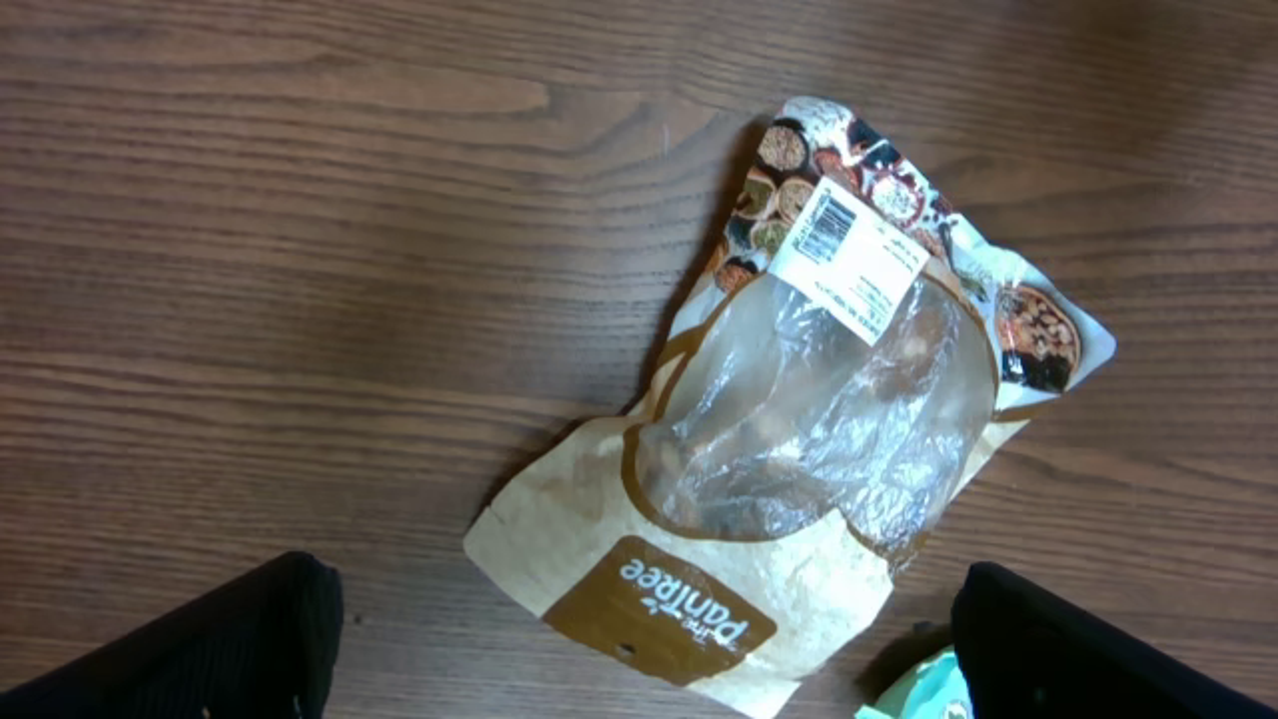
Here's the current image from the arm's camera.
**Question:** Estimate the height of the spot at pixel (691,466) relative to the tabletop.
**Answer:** 0.050 m.

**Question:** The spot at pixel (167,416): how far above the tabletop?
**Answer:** 0.000 m.

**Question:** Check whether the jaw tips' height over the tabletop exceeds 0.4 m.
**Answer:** No.

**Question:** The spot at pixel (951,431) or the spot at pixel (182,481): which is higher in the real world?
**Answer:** The spot at pixel (951,431).

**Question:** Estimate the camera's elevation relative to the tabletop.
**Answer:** 0.262 m.

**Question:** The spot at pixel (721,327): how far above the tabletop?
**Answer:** 0.044 m.

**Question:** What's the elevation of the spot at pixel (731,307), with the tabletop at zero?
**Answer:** 0.044 m.

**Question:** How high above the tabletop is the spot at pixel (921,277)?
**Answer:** 0.048 m.

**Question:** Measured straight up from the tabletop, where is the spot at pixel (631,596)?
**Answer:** 0.040 m.

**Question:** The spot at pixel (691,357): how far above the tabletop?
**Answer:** 0.042 m.

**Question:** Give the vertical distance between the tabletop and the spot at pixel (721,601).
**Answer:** 0.046 m.

